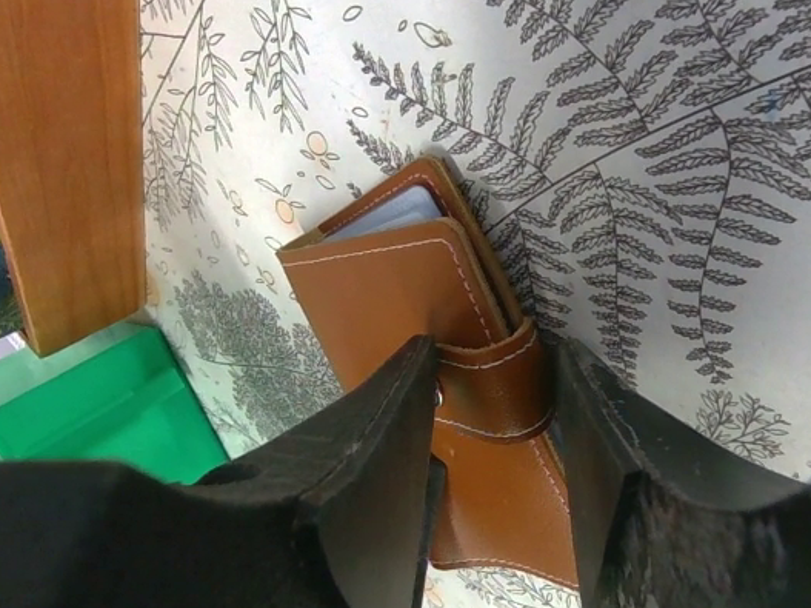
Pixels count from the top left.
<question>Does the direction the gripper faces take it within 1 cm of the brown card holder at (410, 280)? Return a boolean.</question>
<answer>False</answer>
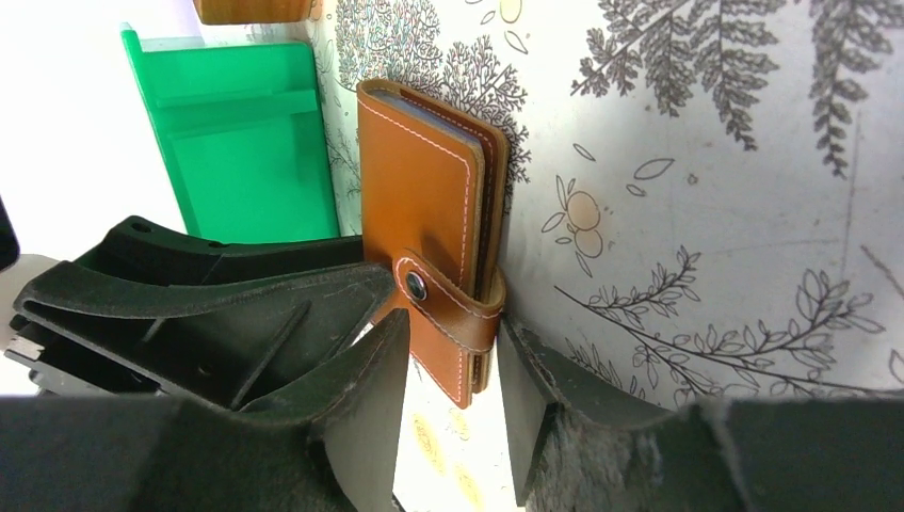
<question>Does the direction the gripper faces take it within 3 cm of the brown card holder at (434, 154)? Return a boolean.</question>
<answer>False</answer>
